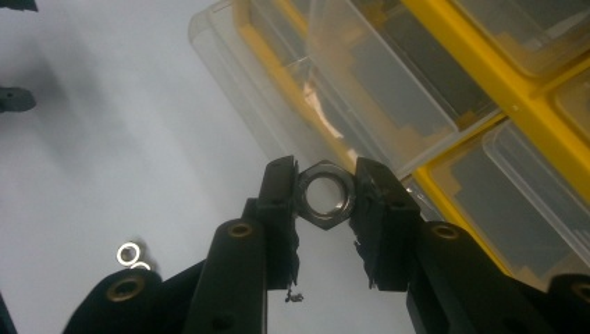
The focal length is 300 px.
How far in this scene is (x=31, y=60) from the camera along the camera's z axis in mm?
345

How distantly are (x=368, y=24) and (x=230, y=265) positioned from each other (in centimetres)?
14.5

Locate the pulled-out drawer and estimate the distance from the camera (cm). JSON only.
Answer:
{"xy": [292, 89], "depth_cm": 33.1}

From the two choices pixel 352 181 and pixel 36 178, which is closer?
pixel 352 181

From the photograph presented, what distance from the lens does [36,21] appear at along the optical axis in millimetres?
360

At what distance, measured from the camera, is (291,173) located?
9.4 cm

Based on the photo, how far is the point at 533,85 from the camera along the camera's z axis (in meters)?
0.12

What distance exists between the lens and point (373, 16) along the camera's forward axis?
0.818ft

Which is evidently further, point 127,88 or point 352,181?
point 127,88

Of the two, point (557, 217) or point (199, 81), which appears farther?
point (199, 81)

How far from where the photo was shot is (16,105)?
232 mm

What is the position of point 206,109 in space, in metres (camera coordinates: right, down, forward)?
(-0.100, -0.065, 0.344)

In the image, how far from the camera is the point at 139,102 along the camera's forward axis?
341mm

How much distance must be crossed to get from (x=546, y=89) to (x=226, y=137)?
11.01 inches

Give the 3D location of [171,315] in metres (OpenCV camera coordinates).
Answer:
(-0.025, 0.030, 0.061)

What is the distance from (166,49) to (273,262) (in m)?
0.36

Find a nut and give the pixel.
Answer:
(323, 194)

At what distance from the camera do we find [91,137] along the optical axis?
32.5 centimetres

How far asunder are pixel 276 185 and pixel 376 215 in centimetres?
2.9
